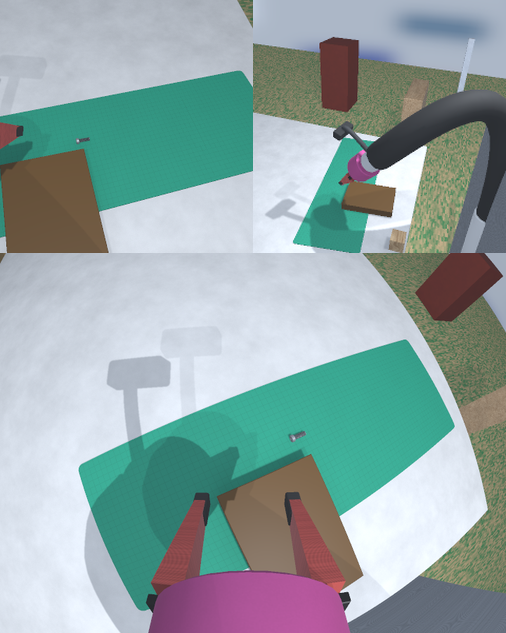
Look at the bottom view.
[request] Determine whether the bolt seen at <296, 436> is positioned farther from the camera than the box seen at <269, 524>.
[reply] yep
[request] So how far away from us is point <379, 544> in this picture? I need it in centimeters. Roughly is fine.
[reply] 31
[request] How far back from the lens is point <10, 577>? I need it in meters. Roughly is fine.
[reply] 0.21
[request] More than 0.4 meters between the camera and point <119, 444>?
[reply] nope
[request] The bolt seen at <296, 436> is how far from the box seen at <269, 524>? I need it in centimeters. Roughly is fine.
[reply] 12
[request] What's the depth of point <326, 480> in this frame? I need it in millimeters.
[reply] 314
